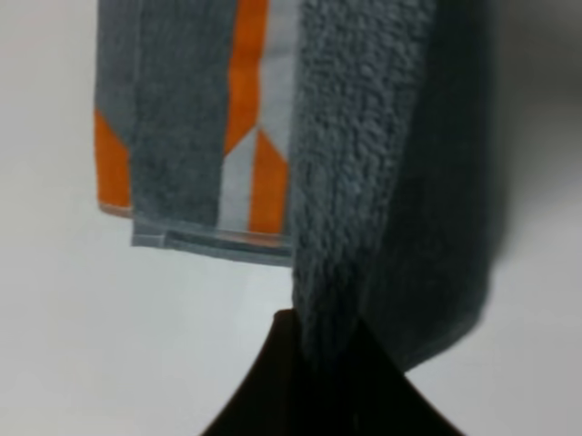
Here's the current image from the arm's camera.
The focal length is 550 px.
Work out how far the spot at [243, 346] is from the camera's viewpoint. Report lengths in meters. 0.253
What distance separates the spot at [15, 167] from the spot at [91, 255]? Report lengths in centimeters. 5.4
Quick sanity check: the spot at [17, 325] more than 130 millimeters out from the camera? Yep.
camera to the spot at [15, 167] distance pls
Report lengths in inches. 10.2
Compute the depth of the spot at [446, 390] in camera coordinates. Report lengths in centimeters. 23.6
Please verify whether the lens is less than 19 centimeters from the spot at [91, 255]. Nope.
